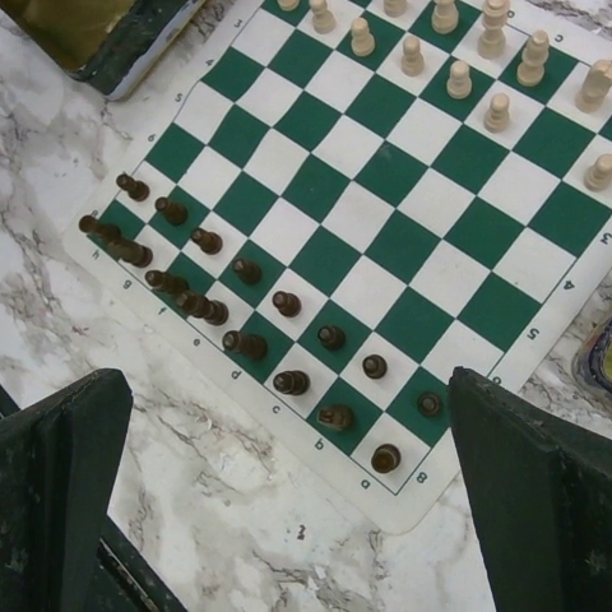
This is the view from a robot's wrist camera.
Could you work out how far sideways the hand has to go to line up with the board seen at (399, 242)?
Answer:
2.7 inches to the right.
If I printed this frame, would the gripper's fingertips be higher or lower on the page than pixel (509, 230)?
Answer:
Lower.
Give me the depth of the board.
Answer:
~14.5 inches.
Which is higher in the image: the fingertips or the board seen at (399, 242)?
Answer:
The board seen at (399, 242).
